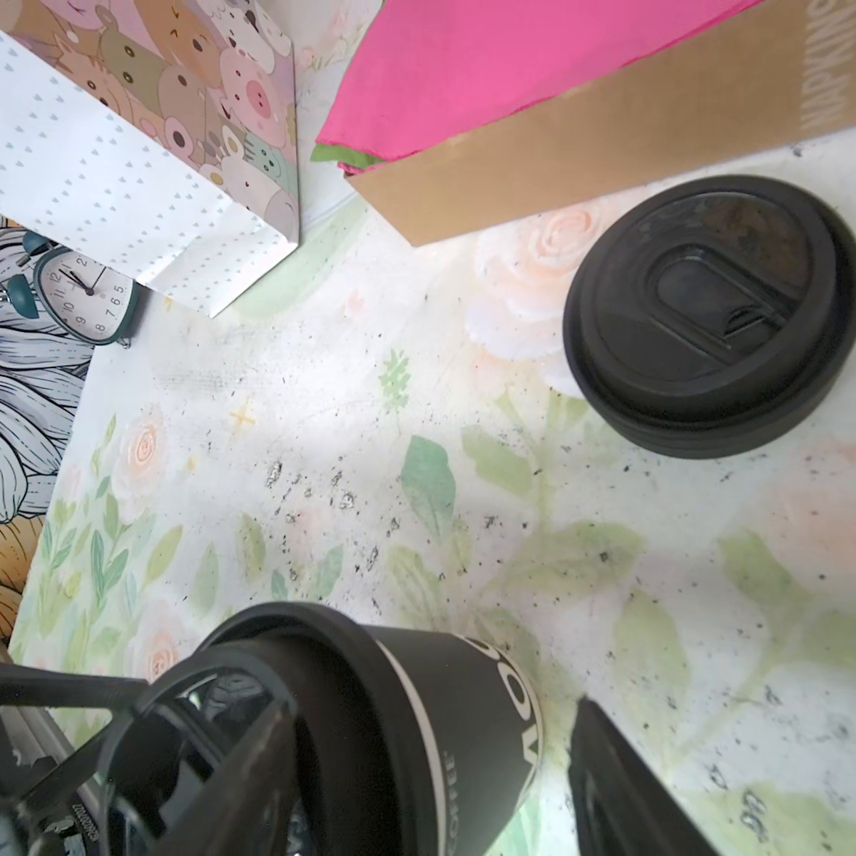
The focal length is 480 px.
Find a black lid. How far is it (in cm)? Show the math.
Position in the image: (715, 304)
Endpoints: (621, 218), (811, 408)
Size in pixels = √((811 − 621)² + (408 − 218)²) = 269 px
True size ≈ 8.3 cm
Distance from the camera = focal length × true size ÷ size in pixels = 480 × 8.3 ÷ 269 = 14.8 cm
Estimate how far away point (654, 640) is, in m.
0.174
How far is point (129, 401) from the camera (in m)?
0.455
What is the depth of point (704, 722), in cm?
16.2
